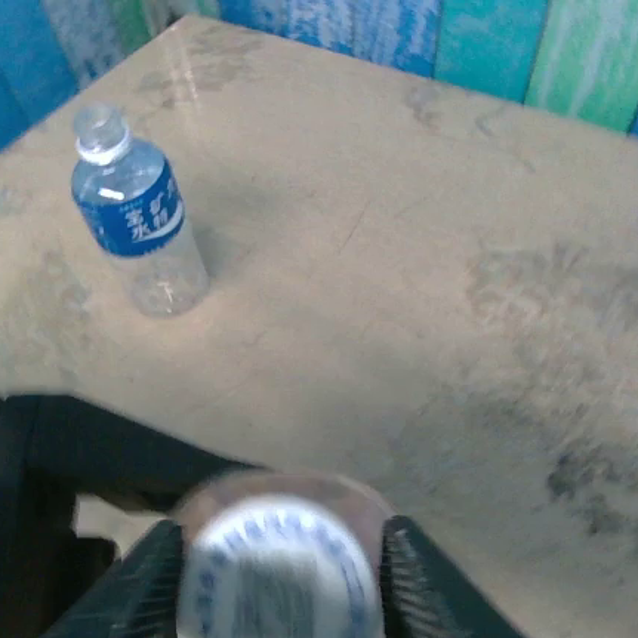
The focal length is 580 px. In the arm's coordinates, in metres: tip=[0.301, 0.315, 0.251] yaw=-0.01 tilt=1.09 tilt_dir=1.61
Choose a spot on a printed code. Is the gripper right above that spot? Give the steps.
Printed code: at (273, 610)
Spot straight below the gripper: (284, 549)
Gap right in the picture ≈ 0.000 m
Gap up in the picture ≈ -0.011 m
Picture right, in the arm's axes = (cos(yaw), sin(yaw)) = (cos(-0.01), sin(-0.01)) = (1.000, -0.010)
Picture up, in the arm's axes = (-sin(yaw), cos(yaw)) = (0.010, 1.000)
Move = gap right × picture right + gap up × picture up = 0.000 × (1.000, -0.010) + (-0.011) × (0.010, 1.000) = (0.000, -0.011) m
New position = tip + move = (0.301, 0.315) + (0.000, -0.011) = (0.301, 0.304) m
Distance to move = √(0.000² + (-0.011)²) = 0.011 m
Lined up (within 0.02 m)? 0.011 < 0.02, so yes
